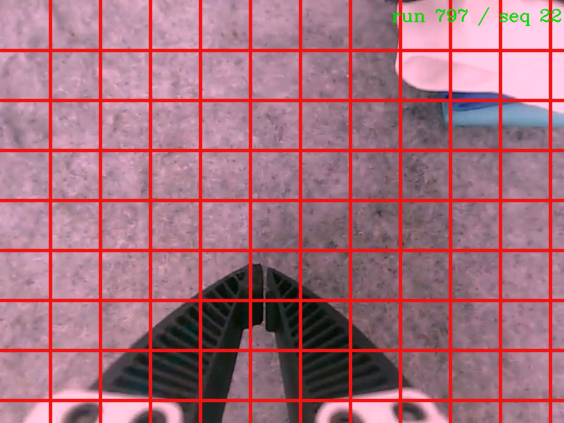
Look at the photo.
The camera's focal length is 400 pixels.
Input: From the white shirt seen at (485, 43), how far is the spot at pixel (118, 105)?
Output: 12.1 cm.
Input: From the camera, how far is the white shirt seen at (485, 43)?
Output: 10.4 cm.
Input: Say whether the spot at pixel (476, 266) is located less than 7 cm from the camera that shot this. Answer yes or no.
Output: No.
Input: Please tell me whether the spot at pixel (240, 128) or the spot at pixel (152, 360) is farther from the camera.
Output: The spot at pixel (240, 128).
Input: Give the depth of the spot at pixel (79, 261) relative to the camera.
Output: 14.1 cm.
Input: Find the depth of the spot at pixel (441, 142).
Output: 14.1 cm.
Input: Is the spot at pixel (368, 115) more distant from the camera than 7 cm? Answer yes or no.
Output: Yes.
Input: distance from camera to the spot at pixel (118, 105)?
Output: 14.6 cm.
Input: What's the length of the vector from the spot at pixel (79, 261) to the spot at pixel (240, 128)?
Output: 7.4 cm.
